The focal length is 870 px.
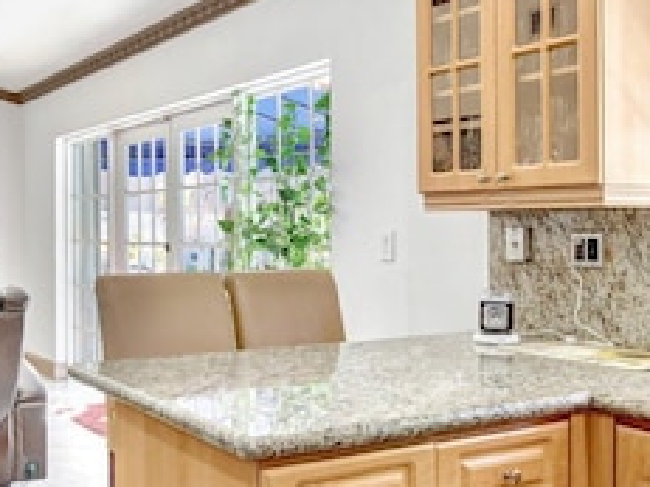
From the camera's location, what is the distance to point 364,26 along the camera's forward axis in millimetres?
3446

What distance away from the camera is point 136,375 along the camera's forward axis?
6.55 feet

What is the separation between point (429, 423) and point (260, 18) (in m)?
2.83

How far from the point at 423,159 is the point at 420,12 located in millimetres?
456

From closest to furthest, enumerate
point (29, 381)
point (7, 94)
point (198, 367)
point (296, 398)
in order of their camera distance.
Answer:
point (296, 398) < point (198, 367) < point (29, 381) < point (7, 94)

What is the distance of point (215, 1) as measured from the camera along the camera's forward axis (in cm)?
436

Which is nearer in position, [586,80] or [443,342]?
[586,80]

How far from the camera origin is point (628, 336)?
105 inches

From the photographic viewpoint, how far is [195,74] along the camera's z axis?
4.61 metres

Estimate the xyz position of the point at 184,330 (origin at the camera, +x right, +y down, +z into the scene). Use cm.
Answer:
(-46, 28, 275)

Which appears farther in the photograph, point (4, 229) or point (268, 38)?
point (4, 229)

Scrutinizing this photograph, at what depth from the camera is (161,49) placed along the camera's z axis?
4.97m

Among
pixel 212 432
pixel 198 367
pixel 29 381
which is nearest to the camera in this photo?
pixel 212 432

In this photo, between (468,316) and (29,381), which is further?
(29,381)

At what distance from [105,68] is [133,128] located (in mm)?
495

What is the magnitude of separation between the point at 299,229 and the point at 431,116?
1174 mm

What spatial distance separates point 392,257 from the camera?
3.38m

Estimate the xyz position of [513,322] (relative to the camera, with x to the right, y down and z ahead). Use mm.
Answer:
(547, 238, 2740)

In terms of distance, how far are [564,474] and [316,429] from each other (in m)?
0.69

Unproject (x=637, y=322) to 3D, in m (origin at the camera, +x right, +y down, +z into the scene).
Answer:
(0.86, 0.23, 2.64)

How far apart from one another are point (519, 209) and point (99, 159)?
4082 mm

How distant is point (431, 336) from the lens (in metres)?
2.92

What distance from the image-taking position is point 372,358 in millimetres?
2393
